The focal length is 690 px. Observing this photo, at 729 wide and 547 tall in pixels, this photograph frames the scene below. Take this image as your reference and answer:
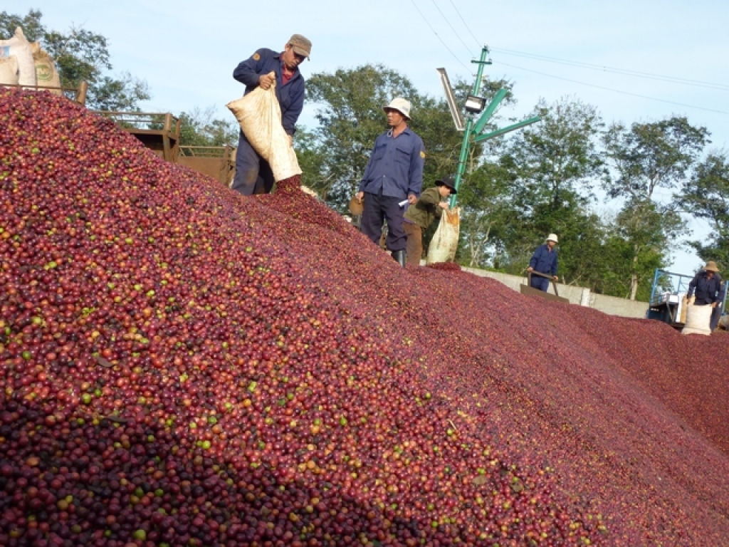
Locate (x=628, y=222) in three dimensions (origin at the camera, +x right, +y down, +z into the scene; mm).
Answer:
(11302, -2175, 29406)

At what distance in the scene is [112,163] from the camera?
2830 mm

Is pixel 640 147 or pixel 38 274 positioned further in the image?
pixel 640 147

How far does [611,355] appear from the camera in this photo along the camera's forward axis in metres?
7.59

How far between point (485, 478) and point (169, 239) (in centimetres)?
144

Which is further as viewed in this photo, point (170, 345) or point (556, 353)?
point (556, 353)

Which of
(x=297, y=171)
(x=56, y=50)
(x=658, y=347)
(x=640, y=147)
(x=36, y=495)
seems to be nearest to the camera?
(x=36, y=495)

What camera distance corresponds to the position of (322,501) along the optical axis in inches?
75.9

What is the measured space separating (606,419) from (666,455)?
1.45 ft

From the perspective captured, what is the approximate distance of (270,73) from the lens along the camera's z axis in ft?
15.3

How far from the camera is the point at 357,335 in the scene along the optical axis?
272cm

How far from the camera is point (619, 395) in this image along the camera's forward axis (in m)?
5.09

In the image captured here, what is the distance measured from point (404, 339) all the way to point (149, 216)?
4.02 feet

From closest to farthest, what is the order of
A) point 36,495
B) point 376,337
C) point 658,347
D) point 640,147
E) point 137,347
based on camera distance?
point 36,495
point 137,347
point 376,337
point 658,347
point 640,147

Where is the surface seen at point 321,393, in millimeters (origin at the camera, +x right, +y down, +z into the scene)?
(-143, 399, 2291)

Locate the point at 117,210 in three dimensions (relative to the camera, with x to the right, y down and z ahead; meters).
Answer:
(-0.93, -0.24, 2.59)

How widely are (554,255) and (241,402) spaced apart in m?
9.34

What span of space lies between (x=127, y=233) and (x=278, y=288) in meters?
0.59

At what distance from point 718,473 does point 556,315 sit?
3074 millimetres

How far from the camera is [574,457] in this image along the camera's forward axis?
10.2 ft

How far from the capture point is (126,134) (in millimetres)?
3104

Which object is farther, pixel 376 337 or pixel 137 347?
pixel 376 337

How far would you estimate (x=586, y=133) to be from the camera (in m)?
27.6
